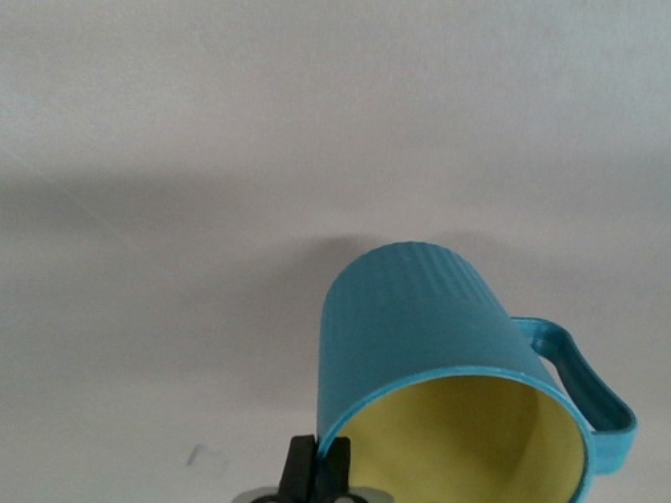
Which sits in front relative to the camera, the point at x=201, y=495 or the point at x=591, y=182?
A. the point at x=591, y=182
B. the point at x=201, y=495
A
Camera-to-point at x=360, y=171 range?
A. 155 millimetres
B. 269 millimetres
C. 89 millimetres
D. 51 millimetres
B
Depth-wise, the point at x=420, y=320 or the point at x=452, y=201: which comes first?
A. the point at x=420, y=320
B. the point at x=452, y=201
A
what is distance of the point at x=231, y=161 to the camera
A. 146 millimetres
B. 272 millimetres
B
